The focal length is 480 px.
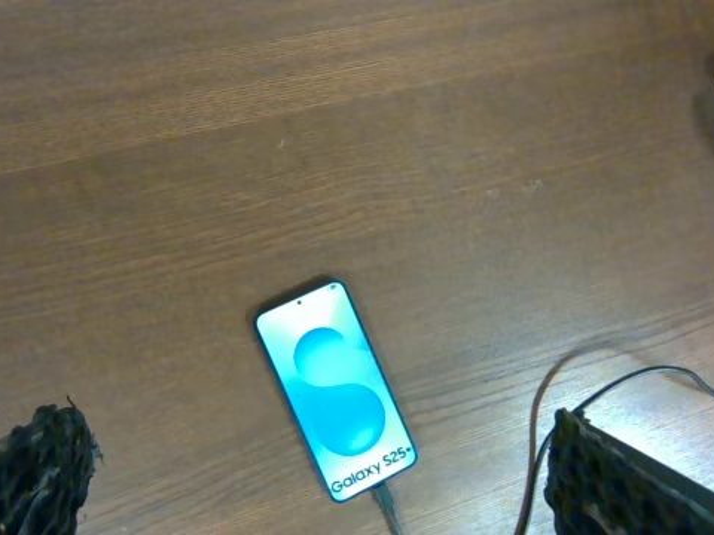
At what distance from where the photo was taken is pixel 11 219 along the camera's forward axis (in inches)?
12.81

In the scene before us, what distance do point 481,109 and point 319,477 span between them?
13.07 inches

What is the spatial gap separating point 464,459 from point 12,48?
1.532ft

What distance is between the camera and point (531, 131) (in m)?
0.433

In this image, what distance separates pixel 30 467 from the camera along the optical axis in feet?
0.241

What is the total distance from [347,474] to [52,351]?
0.764 ft

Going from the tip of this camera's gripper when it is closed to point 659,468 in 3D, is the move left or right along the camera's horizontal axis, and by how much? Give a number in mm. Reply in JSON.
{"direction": "right", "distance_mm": 51}

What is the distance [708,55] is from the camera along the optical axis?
487 mm

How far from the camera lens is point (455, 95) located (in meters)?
0.417

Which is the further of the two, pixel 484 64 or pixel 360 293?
pixel 484 64

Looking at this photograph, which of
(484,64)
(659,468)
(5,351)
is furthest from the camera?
(484,64)

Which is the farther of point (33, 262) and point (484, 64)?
point (484, 64)

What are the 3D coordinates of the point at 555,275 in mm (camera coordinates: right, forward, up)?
(172, 430, -7)

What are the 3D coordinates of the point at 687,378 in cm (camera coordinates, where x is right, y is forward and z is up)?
(30.5, 46.0, -10.2)

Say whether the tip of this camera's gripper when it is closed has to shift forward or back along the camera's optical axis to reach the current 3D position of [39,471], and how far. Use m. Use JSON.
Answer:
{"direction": "back", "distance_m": 0.019}

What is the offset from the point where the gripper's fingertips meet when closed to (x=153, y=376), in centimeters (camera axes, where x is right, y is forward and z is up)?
(-14.2, 24.9, -4.6)

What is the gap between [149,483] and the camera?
0.339 metres

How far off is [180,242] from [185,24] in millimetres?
169

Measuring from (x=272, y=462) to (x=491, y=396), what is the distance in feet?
0.611

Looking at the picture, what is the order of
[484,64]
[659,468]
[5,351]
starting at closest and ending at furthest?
[659,468], [5,351], [484,64]

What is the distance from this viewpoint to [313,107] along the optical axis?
385 millimetres

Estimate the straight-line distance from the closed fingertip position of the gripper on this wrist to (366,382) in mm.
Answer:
284

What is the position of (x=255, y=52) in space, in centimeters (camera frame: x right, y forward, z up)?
(-8.0, 37.6, 16.9)

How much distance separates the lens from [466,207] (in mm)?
413

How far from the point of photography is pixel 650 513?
7.1 cm

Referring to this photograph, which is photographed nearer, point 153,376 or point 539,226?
point 153,376

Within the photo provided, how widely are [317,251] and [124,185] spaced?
15.2 centimetres
